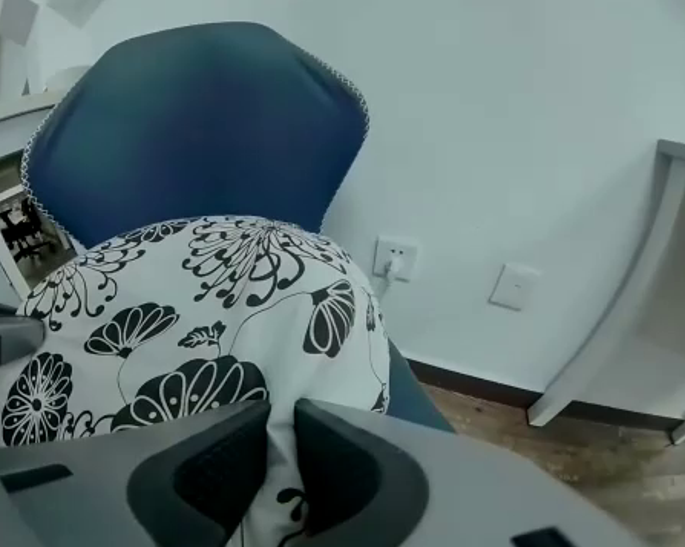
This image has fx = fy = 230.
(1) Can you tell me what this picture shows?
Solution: A gripper is closing on a white cushion with a black floral pattern that rests on a blue chair, with a pale wall and wooden-looking floor behind.
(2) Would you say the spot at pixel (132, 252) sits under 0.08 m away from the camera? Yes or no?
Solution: No.
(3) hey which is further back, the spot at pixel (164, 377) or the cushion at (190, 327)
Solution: Between the spot at pixel (164, 377) and the cushion at (190, 327), the object deeper in the scene is the cushion at (190, 327).
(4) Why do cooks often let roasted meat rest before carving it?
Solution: Resting helps the meat hold on to its juices when it is cut.
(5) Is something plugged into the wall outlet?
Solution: Yes, a white plug is in the outlet.
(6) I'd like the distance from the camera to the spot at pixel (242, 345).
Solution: From where the picture was taken, the spot at pixel (242, 345) is about 0.111 m away.
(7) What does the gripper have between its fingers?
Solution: Patterned cushion fabric
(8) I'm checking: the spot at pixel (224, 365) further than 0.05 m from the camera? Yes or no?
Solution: Yes.
